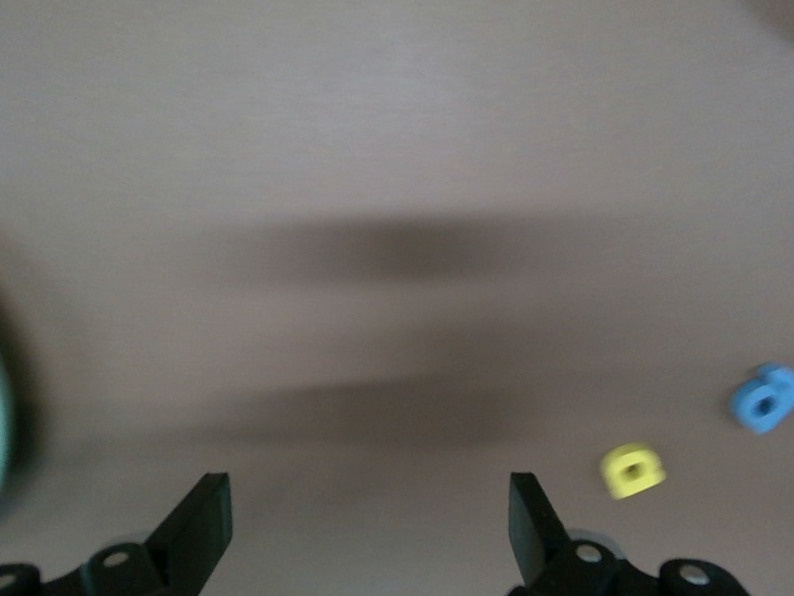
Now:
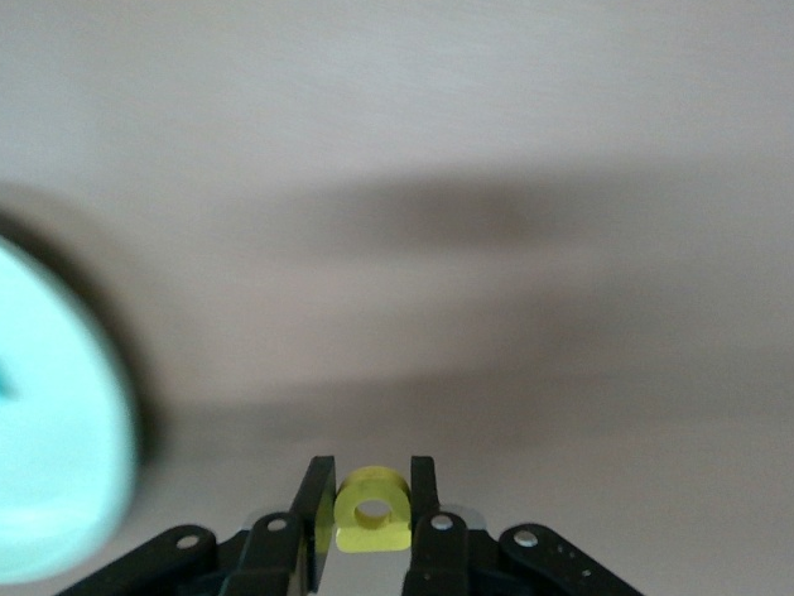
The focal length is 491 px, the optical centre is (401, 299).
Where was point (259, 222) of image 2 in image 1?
[154, 240]
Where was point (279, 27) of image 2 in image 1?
[182, 73]
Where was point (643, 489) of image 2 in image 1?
[490, 488]
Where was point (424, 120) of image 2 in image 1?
[306, 163]
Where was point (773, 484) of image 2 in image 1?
[592, 481]
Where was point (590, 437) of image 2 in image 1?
[445, 442]
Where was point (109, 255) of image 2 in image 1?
[0, 262]
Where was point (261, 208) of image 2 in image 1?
[157, 228]
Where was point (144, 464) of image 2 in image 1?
[20, 470]
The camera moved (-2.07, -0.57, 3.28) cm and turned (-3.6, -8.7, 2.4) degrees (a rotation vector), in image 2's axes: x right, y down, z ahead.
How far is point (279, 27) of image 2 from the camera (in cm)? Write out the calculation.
Same point in image 1: (182, 73)
Lens distortion: small
With the camera's turn undone = (182, 73) rotated by (3.6, 8.7, -2.4) degrees = (252, 56)
Shift in y = 56 − 27 = 29 px
Pixels from centre = 56 − 299 = -243 px
Depth = (focal length × move down − pixels from centre × move ahead) ÷ shift = (491 × (-0.57) − (-243) × 3.28) ÷ 29 = (-279.87 − (-797.04)) ÷ 29 = 517.17 ÷ 29 = 17.8 cm
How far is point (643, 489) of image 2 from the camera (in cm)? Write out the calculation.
Same point in image 1: (490, 488)
Lens distortion: small
With the camera's turn undone = (490, 488) rotated by (3.6, 8.7, -2.4) degrees = (574, 455)
Shift in x = 574 − 643 = -69 px
Pixels from centre = 574 − 401 = 173 px
Depth = (focal length × move right − pixels from centre × move ahead) ÷ shift = (491 × (-2.07) − 173 × 3.28) ÷ (-69) = (-1016.37 − 567.44) ÷ (-69) = -1583.81 ÷ (-69) = 23.0 cm
